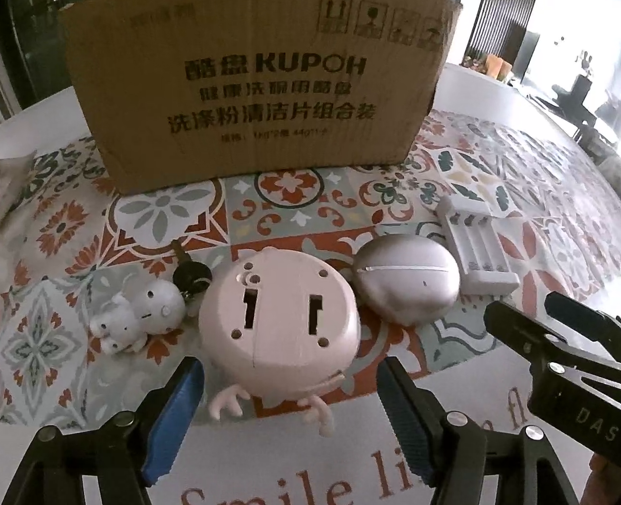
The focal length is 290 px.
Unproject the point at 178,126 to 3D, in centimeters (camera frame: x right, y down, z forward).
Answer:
(-7.7, -7.8, 15.3)

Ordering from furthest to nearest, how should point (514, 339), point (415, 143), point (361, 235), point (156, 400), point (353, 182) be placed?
point (415, 143) → point (353, 182) → point (361, 235) → point (514, 339) → point (156, 400)

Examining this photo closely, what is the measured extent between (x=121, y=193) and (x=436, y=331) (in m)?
0.229

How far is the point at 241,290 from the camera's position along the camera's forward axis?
116mm

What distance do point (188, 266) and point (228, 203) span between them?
0.055 metres

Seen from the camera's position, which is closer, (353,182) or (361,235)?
(361,235)

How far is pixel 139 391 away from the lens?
0.114m

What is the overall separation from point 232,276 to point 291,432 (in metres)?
0.075

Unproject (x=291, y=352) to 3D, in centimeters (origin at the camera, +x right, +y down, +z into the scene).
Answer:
(-0.7, 3.6, 10.2)

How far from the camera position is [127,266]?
0.153 m

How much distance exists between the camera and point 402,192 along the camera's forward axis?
0.701 feet

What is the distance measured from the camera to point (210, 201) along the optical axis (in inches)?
7.39

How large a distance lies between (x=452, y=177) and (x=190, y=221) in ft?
0.727

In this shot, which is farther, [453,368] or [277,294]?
[453,368]

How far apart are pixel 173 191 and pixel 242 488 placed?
190 mm

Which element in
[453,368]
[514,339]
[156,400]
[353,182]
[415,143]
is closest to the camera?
[156,400]

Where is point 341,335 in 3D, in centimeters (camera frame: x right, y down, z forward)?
(1.2, 3.2, 11.0)

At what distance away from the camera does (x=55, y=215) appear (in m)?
0.171

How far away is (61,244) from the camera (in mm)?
156

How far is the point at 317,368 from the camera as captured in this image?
10.1cm

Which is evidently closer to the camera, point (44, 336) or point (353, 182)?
point (44, 336)

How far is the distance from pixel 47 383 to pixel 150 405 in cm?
10.8

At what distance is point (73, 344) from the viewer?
0.394 feet
